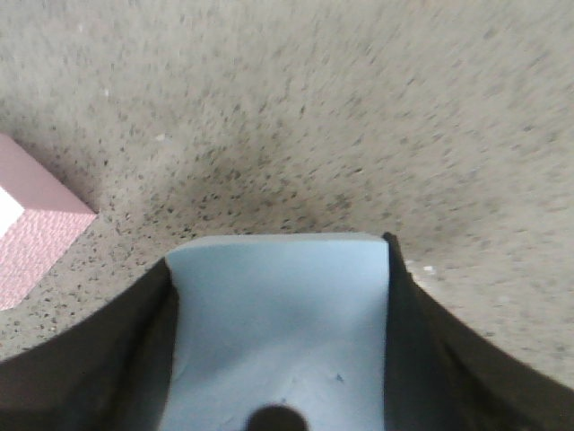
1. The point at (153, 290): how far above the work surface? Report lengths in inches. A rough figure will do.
It's 5 in up.
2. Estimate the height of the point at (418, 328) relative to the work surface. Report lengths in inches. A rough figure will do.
It's 5 in up.
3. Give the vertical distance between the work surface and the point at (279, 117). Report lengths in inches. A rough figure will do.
Its height is 0 in.
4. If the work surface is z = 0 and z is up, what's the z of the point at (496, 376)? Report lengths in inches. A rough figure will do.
It's 6 in up.
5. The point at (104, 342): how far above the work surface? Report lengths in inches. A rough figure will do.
Its height is 6 in.
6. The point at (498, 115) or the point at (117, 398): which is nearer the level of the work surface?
The point at (498, 115) is lower.
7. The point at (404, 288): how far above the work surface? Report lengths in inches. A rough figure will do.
It's 5 in up.
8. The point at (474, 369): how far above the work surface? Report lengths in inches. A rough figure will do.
It's 6 in up.
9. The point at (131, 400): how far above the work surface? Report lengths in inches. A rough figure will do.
Its height is 5 in.
